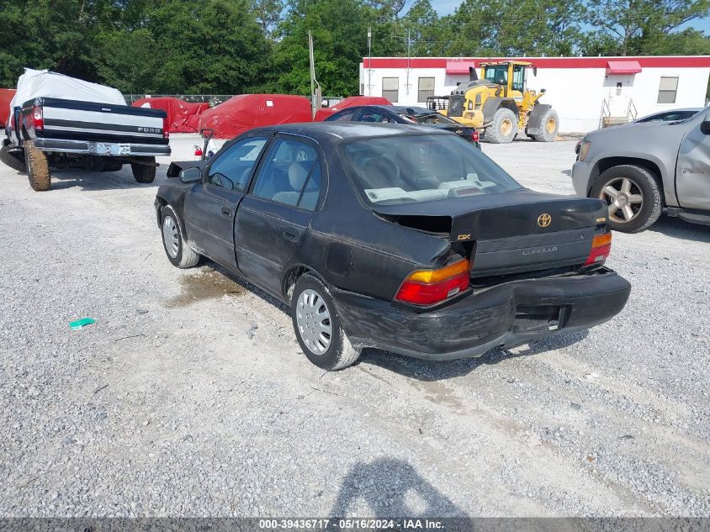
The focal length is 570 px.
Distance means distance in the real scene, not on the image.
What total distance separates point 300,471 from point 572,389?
5.92 ft

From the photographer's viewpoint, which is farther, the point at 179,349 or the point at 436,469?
the point at 179,349

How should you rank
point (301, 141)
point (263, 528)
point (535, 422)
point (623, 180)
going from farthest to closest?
point (623, 180) → point (301, 141) → point (535, 422) → point (263, 528)

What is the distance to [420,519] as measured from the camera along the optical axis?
2.52 meters

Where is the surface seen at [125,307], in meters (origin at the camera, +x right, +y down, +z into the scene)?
(-1.99, 0.36, 4.94)

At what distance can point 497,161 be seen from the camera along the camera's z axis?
15.8 metres

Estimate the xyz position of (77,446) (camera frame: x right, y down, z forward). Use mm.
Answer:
(-1467, 957, 3009)

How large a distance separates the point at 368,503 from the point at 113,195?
373 inches

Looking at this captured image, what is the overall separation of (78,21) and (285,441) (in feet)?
171

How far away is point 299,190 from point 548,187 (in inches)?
324

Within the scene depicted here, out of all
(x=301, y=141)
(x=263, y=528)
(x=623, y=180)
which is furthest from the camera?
(x=623, y=180)

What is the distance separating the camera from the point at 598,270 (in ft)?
12.0

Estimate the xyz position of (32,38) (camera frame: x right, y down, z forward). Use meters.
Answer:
(-23.51, -16.61, 41.42)

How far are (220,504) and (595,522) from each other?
167 cm

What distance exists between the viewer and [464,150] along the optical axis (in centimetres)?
428

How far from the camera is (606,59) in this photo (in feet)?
104

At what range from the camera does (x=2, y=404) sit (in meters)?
3.39

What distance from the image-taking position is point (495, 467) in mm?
2837

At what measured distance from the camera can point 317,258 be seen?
11.6ft

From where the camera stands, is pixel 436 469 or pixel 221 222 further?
pixel 221 222

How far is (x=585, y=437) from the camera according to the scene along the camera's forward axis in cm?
307

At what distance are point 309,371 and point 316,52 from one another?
4785 cm
